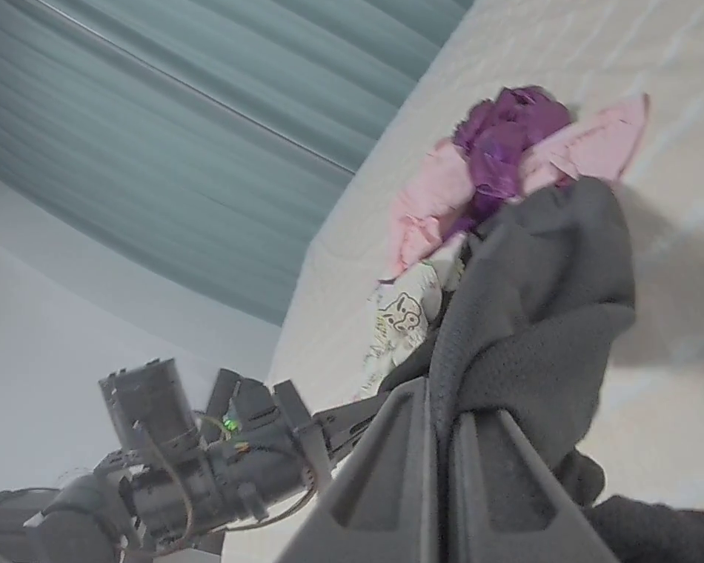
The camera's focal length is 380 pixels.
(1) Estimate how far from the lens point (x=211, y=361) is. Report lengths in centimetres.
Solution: 279.1 centimetres
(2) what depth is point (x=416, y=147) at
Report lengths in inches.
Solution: 34.4 inches
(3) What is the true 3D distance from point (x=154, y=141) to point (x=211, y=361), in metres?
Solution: 1.536 metres
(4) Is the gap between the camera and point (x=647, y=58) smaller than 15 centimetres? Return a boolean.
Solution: false
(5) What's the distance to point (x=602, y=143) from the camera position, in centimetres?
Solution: 28.4 centimetres
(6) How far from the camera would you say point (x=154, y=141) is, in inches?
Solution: 79.9 inches
